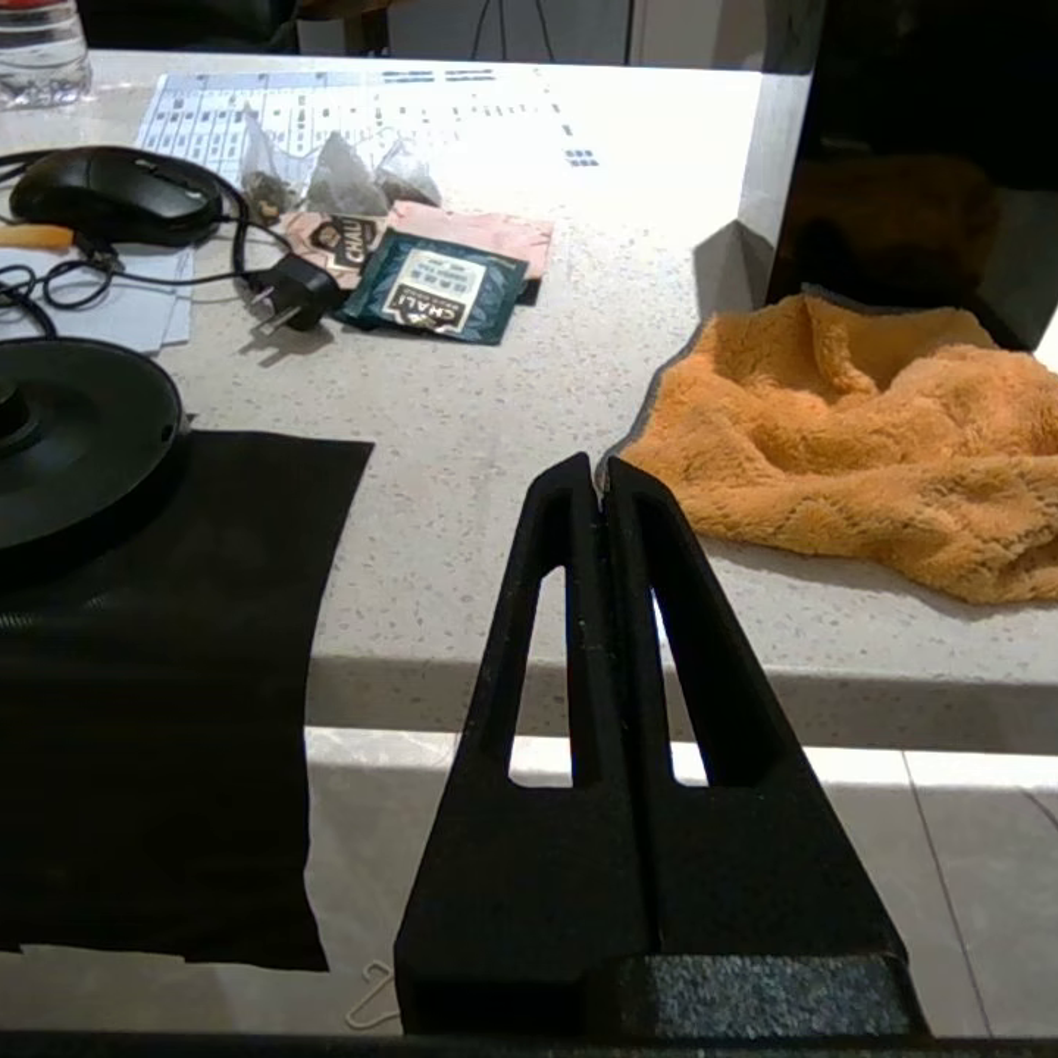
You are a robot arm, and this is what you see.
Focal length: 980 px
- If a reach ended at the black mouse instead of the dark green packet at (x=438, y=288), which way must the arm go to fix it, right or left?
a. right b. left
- a
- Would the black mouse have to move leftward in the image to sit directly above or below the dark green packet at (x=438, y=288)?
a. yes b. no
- b
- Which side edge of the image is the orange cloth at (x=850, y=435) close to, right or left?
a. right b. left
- a
